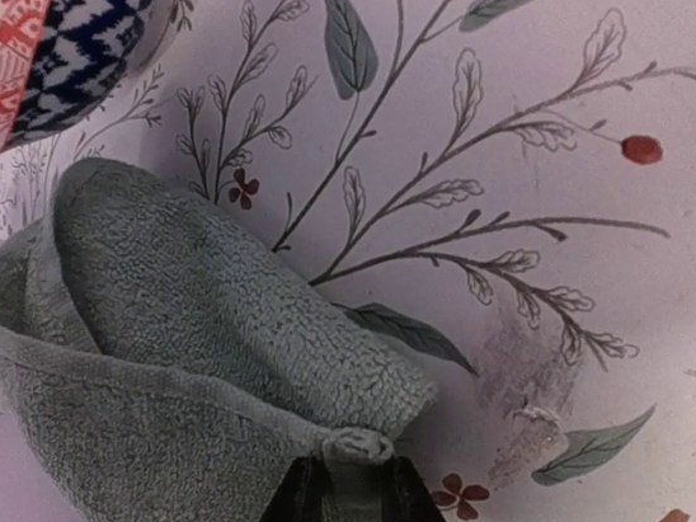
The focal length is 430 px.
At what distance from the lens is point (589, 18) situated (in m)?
0.066

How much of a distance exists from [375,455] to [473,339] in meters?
0.033

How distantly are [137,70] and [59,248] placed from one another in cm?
8.9

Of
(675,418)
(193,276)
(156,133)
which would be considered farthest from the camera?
(156,133)

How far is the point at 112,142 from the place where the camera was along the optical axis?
0.537 ft

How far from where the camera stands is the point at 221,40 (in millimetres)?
120

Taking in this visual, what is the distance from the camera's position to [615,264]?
72mm

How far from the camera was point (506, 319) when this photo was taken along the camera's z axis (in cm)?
8.6

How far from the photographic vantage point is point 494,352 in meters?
0.088

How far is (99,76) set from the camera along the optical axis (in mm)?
106

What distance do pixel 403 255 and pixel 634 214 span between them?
5.1cm

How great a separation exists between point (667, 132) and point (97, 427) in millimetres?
134

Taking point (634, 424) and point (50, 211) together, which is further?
point (50, 211)

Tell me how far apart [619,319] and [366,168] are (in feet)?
0.211

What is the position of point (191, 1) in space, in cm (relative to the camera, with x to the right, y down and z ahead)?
(-5.5, -9.0, 12.6)

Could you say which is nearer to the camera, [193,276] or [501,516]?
[501,516]

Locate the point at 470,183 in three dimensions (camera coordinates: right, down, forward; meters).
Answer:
(0.025, -0.016, 0.086)

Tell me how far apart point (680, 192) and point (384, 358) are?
0.072 m

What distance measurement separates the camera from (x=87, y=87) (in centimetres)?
10.4

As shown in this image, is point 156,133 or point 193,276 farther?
point 156,133

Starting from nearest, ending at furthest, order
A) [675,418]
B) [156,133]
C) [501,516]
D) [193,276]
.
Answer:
[675,418], [501,516], [193,276], [156,133]

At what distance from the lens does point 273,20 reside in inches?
4.24

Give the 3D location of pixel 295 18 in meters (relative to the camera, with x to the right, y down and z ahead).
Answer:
(-0.014, -0.065, 0.104)
